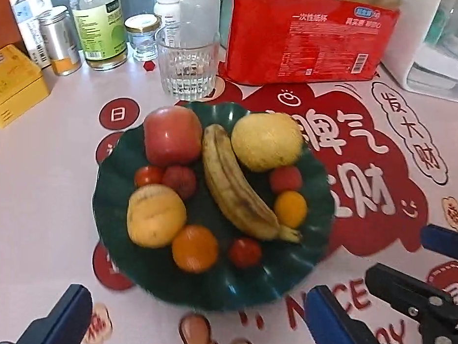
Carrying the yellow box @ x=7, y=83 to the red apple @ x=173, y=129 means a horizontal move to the right in the frame.
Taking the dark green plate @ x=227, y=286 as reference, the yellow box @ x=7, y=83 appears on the left side in the photo.
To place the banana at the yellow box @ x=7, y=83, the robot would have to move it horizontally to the left in the image.
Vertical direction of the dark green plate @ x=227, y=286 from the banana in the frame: down
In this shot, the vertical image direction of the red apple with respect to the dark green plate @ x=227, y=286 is up.
